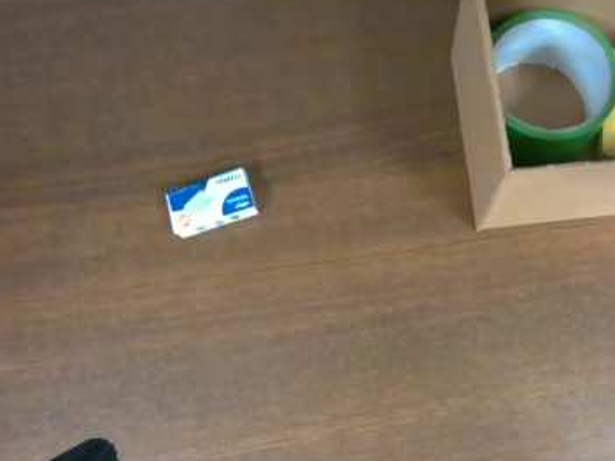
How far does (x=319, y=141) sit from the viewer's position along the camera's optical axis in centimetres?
40.2

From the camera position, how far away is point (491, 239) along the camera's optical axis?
1.192 ft

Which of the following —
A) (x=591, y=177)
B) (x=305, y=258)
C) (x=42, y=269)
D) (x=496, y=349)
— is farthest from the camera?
(x=42, y=269)

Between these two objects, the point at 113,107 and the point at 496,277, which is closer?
the point at 496,277

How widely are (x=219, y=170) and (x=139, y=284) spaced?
9.2 cm

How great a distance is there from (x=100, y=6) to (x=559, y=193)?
358 mm

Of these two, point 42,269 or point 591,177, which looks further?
point 42,269

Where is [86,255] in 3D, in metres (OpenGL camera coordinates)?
(-0.142, -0.017, -0.404)

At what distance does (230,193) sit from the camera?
383mm

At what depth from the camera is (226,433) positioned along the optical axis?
0.356m

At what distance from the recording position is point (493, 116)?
0.286 meters

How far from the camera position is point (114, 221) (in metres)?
0.407

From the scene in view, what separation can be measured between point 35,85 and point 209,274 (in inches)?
7.54

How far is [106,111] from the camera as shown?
43.2cm

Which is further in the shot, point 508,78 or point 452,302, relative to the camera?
point 508,78

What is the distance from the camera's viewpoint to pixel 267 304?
37.5 centimetres

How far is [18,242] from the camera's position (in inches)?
16.28

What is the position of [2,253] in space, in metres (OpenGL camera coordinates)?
(-0.197, -0.016, -0.413)

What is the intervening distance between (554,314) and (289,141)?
0.699ft

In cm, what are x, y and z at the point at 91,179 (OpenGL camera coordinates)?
(-14.3, 3.3, -41.9)

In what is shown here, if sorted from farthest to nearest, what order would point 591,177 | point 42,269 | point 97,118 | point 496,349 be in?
point 97,118
point 42,269
point 496,349
point 591,177

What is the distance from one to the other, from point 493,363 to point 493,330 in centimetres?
2.1

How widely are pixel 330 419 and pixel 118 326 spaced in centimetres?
14.9
